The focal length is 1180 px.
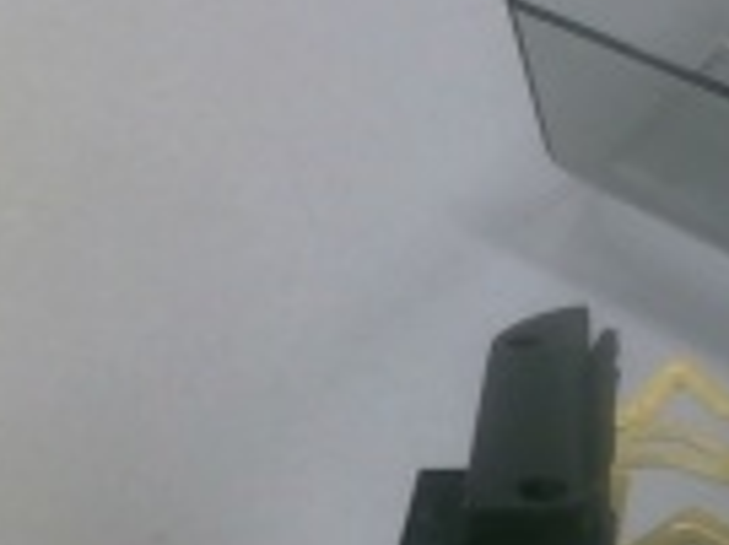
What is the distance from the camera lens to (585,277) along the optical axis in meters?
0.19

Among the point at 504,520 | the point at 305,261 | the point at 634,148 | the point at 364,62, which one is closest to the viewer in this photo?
the point at 504,520

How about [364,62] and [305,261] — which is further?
[364,62]

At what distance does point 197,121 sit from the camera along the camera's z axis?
24.8 cm

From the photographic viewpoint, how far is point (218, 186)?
0.23m

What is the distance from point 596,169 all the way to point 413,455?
55 mm

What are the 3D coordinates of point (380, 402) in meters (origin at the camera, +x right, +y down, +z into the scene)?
(0.003, 0.021, 0.189)

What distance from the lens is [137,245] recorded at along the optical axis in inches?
9.00

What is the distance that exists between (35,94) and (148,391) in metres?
0.09

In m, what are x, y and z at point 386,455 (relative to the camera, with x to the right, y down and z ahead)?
(0.004, 0.028, 0.182)

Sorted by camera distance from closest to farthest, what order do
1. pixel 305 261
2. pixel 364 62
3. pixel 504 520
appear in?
1. pixel 504 520
2. pixel 305 261
3. pixel 364 62

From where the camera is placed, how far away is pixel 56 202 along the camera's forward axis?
24.3 centimetres

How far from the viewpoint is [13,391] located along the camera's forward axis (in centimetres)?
21.3

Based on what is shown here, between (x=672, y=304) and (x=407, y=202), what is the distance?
0.180 ft

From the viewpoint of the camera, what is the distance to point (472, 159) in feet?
0.72

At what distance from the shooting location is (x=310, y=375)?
0.645ft

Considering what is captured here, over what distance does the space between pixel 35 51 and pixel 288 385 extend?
0.398 feet

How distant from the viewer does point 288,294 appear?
210 millimetres

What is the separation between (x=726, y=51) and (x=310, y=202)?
0.08 meters

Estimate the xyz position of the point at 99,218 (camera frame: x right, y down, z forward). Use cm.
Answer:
(-4.9, -1.0, 23.7)

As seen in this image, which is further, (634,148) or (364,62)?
(364,62)

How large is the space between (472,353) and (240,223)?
0.06 meters
